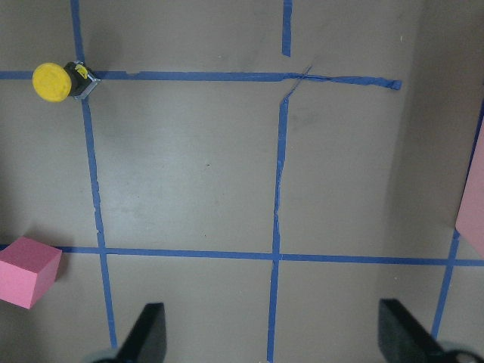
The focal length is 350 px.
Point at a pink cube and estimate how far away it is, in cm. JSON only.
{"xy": [29, 262], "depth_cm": 45.5}
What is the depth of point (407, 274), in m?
0.478
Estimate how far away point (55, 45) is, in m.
0.412
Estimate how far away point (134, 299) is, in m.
0.509
